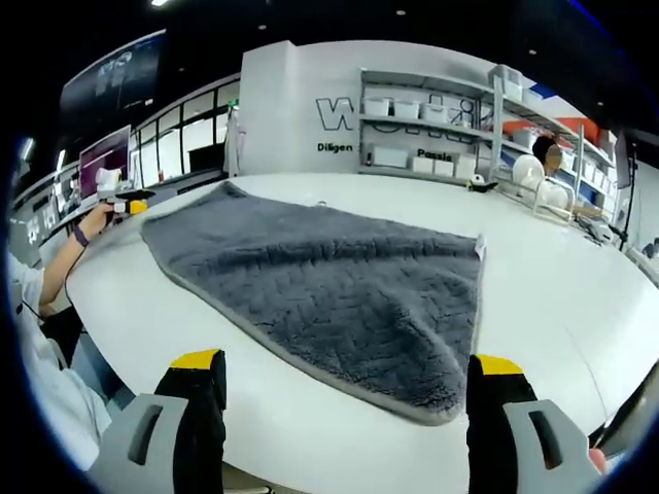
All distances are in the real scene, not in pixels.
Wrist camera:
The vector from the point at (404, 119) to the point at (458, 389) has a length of 2.41 m.
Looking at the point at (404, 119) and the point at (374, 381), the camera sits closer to the point at (374, 381).
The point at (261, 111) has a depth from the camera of 2.31 m.
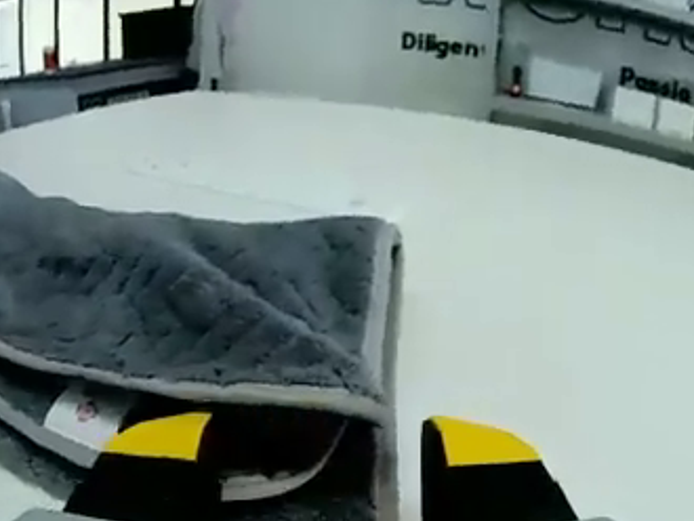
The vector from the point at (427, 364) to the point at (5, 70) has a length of 6.99 m.
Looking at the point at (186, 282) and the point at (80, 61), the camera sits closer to the point at (186, 282).
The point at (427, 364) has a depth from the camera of 0.20 m.
